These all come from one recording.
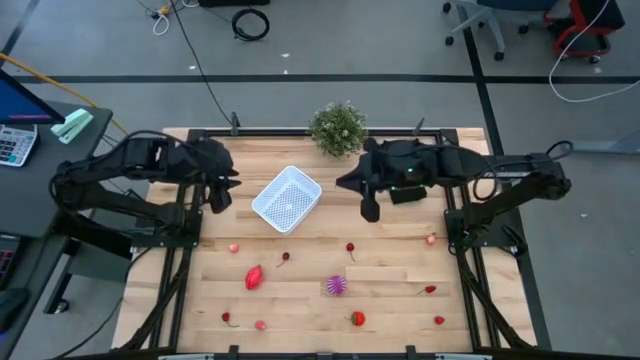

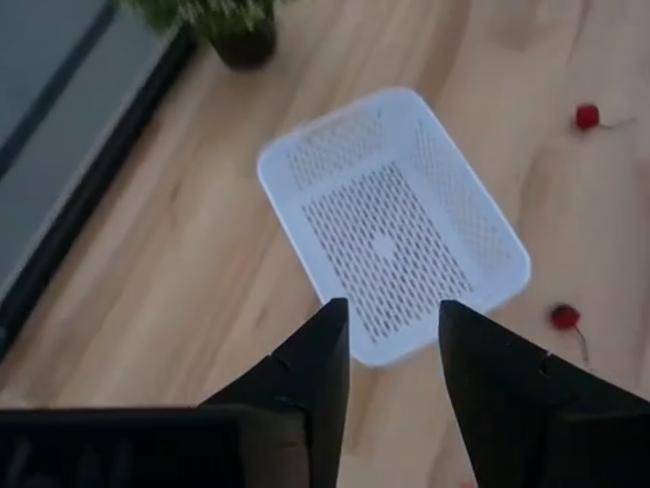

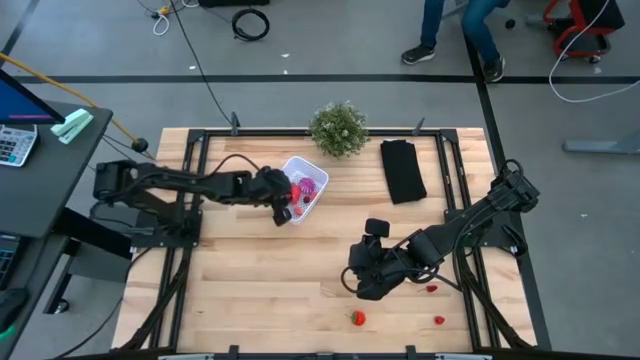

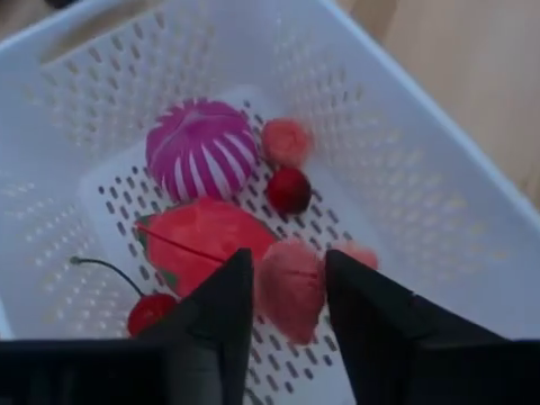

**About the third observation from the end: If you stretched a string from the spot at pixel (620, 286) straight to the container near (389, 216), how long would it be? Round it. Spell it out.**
twenty-two centimetres

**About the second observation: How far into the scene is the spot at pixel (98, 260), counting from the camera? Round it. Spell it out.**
forty-three centimetres

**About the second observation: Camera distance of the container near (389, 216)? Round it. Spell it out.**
forty-one centimetres

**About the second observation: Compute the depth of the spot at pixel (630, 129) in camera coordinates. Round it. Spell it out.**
forty-two centimetres

